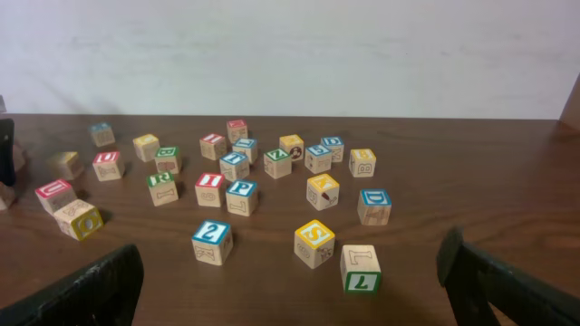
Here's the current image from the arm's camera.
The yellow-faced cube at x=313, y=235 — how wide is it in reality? 0.040 metres
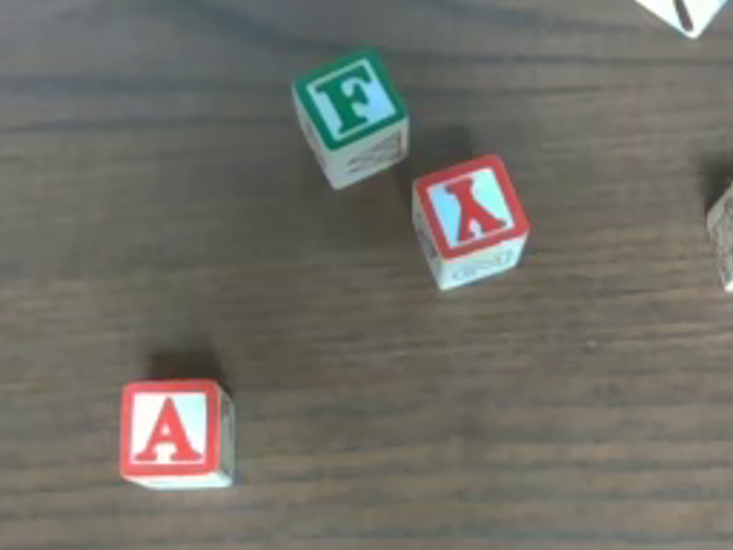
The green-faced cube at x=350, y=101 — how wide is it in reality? 0.034 metres
